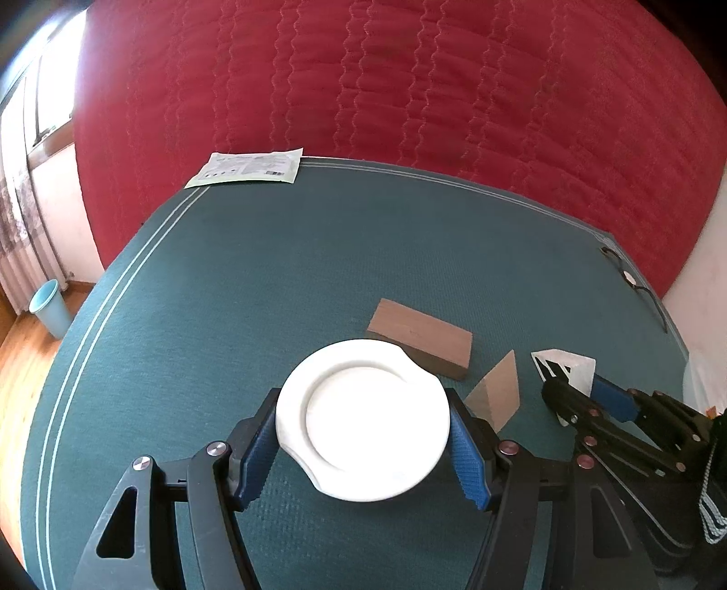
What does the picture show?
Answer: It shows a gripper with a round white object in front of a teal work surface, with a few small items on it and red quilted fabric behind.
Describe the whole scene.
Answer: A dark gripper is over a teal surface with white lines along its edges, with a round white object between its jaws. A brown block, a tan angular piece and some pale, paper-like items lie on the surface. Red quilted fabric is behind it, and a window, curtain and blue bin are on the left.
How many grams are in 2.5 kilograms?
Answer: There are 2,500 grams in 2.5 kilograms.
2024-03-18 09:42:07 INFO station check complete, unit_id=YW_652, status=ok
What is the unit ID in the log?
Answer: The unit ID is YW_652.
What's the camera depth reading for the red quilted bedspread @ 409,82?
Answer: Roughly 28.8 centimeters
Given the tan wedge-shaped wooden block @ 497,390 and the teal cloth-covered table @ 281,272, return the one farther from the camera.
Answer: The teal cloth-covered table
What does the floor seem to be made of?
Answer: The floor seems to be made of wood.
